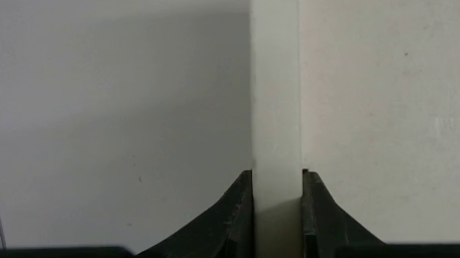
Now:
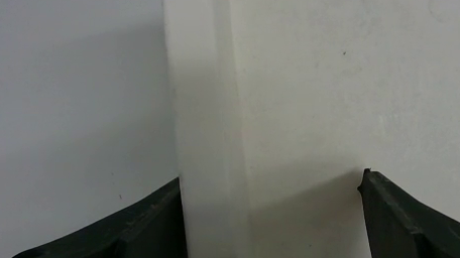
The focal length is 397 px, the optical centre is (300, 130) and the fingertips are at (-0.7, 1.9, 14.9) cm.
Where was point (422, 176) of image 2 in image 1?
out of view
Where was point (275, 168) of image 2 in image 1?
[329, 163]
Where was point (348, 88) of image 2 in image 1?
[408, 88]
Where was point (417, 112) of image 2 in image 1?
out of view
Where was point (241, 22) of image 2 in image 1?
[307, 14]
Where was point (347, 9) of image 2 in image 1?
[412, 11]
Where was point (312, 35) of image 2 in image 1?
[377, 33]
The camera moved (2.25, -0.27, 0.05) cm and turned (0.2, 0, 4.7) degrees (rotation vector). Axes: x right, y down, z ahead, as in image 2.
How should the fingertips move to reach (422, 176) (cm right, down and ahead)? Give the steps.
In image 1: out of view, so can't triangulate
Depth ≈ 15.8 cm
Right of the camera = (x − centre x) × depth / focal length = (422 − 300) × 15.8 / 397 = 4.9 cm
Down from the camera = (y − centre y) × depth / focal length = (176 − 130) × 15.8 / 397 = 1.8 cm
Offset = (right, down, depth) − fingertips = (4.9, 1.8, 15.8) − (-0.7, 1.9, 14.9) = (5.6, -0.1, 0.9) cm
Between the fingers? no
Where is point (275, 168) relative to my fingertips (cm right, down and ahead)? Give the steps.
In image 1: (329, 163)
Lens distortion: small
With the camera's turn undone = (329, 163) rotated by (-0.2, 0, -4.7) degrees = (332, 162)
Shift in x = 332 − 275 = 57 px
Pixels from centre = 332 − 300 = 32 px
Depth = (focal length × move right − pixels from centre × move ahead) / shift = (397 × 2.25 − 32 × 0.05) / 57 = (893.25 − 1.6) / 57 = 891.65 / 57 = 15.6 cm
Right of the camera = (x − centre x) × depth / focal length = (275 − 300) × 15.6 / 397 = -1.0 cm
Down from the camera = (y − centre y) × depth / focal length = (168 − 130) × 15.6 / 397 = 1.5 cm
Offset = (right, down, depth) − fingertips = (-1.0, 1.5, 15.6) − (-0.7, 1.9, 14.9) = (-0.3, -0.4, 0.7) cm
Between the fingers? maybe
